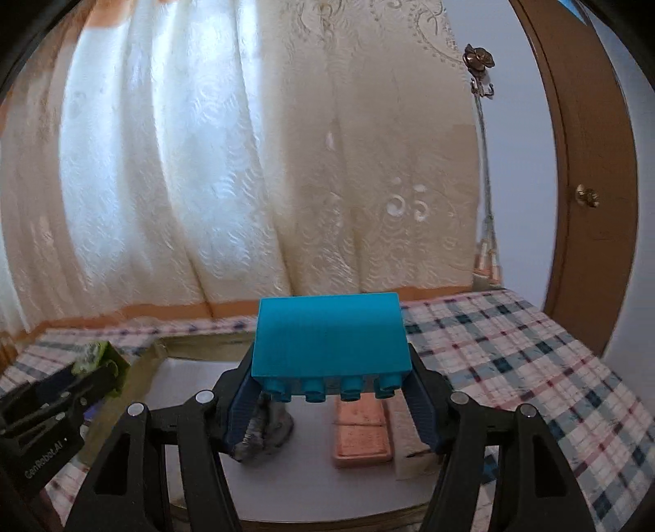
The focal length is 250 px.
Pixel [144, 161] appears at a camera distance of 26cm.
distance from pixel [144, 161] to pixel [394, 302] is roughly 38cm
In this image, the depth of pixel [275, 164] is roughly 31cm.
Pixel [397, 413] lies at roughly 15cm from the camera.
Measured from the camera, pixel [269, 331] is 10cm away.
